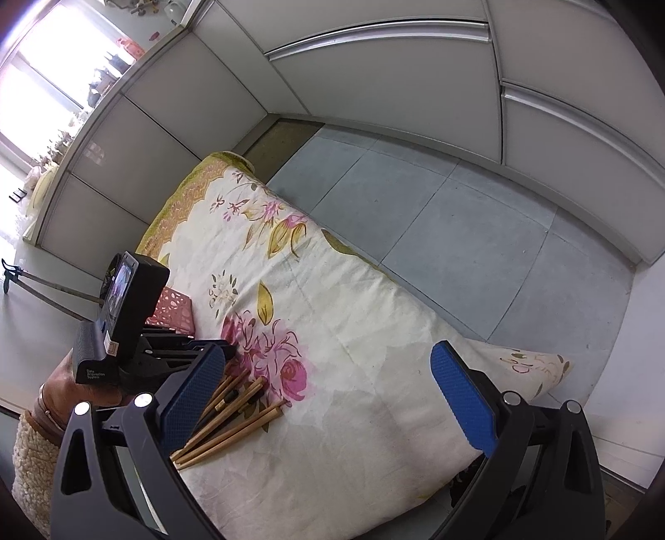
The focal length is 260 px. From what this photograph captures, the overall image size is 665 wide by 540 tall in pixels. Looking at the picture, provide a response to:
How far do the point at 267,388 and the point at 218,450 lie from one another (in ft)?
0.375

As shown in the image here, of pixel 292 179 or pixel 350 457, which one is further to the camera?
pixel 292 179

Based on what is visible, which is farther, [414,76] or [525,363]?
[414,76]

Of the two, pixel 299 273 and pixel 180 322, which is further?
pixel 180 322

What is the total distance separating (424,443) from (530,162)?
525mm

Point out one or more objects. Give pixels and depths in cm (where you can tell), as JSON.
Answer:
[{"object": "bright window", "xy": [46, 75]}, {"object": "cluttered counter", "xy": [104, 84]}, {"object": "grey tiled floor", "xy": [416, 216], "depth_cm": 59.3}]

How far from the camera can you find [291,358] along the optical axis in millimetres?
237

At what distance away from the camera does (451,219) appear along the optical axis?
544mm

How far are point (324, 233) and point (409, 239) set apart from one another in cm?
35.7

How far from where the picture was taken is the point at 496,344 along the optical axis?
1.327 feet

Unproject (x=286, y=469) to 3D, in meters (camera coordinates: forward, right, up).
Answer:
(0.190, -0.039, -0.185)

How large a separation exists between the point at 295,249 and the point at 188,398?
0.224 meters

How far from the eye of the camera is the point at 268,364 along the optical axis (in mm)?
248

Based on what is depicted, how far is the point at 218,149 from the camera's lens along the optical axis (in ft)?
3.487

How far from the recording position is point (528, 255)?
1.389 feet

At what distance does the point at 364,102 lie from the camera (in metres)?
0.595

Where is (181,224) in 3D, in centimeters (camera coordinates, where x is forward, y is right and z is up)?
(49.0, -32.2, 11.0)

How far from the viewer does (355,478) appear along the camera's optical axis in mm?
160
